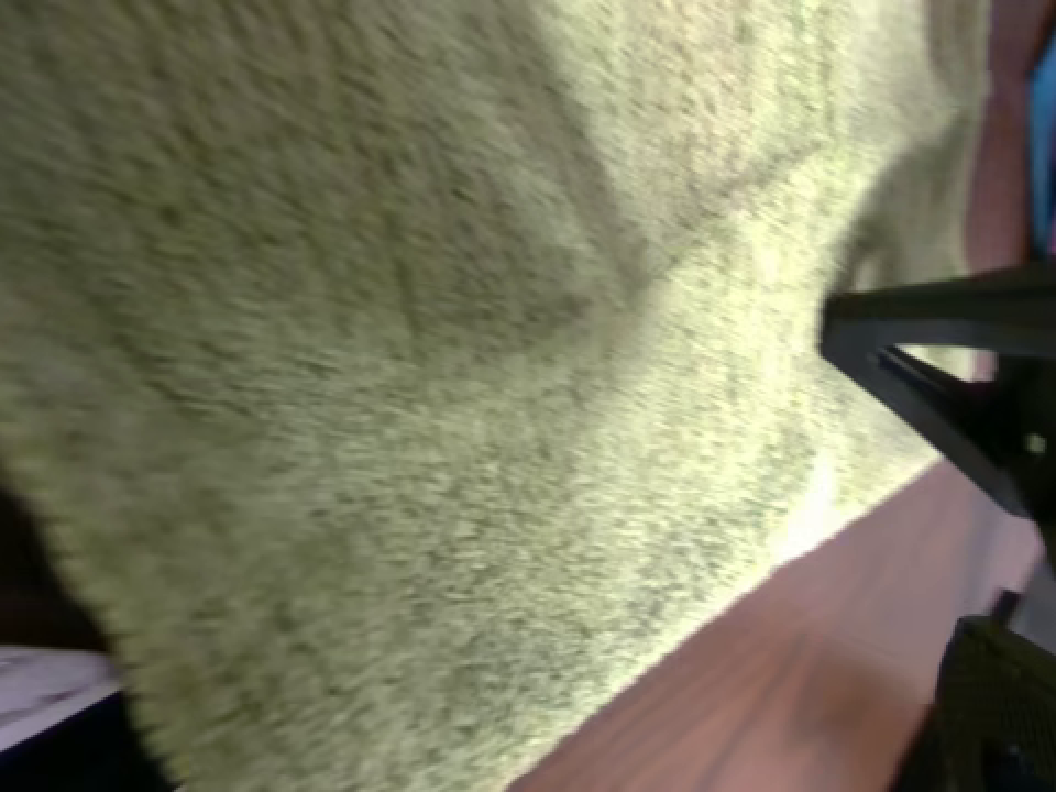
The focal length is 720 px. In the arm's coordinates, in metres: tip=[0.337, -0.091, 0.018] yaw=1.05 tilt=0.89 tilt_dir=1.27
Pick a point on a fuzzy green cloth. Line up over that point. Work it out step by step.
Fuzzy green cloth: at (379, 265)
Spot straight below the gripper: (461, 574)
Offset right in the image ~ -0.010 m
Offset up in the image ~ 0.049 m
Image right, in the arm's axes = (cos(yaw), sin(yaw)) = (cos(1.05), sin(1.05)) = (0.498, 0.867)
Image up, in the arm's axes = (-sin(yaw), cos(yaw)) = (-0.867, 0.498)
Move = offset right * image right + offset up * image up = -0.010 * (0.498, 0.867) + 0.049 * (-0.867, 0.498) = (-0.047, 0.016) m
Goal = tip + move = (0.337, -0.091) + (-0.047, 0.016) = (0.290, -0.075) m
Distance to move = sqrt((-0.047)**2 + 0.016**2) = 0.050 m
Already lined up (within 0.02 m)? 0.050 >= 0.02, so no
